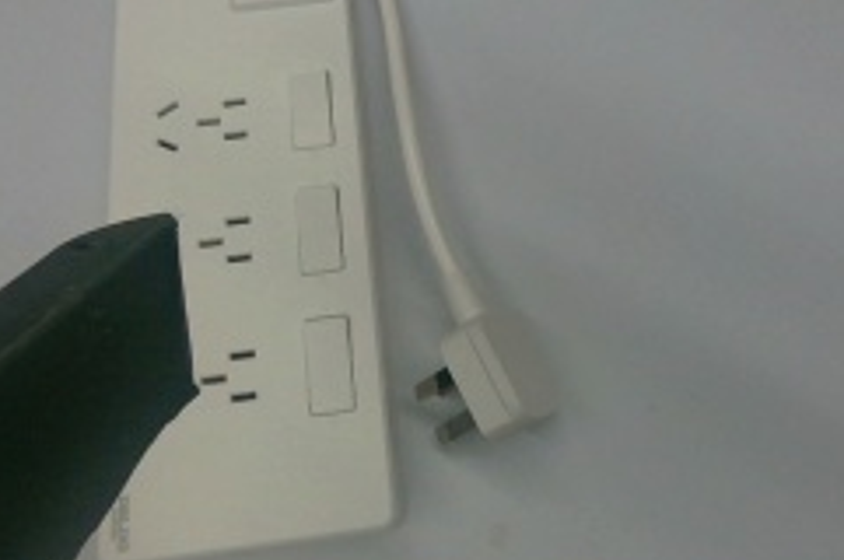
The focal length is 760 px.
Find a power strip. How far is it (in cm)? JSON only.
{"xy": [264, 470], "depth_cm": 22.2}
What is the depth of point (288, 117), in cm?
26.3
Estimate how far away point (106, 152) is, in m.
0.284
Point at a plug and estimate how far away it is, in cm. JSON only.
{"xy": [492, 376], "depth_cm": 22.2}
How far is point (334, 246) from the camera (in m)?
0.246
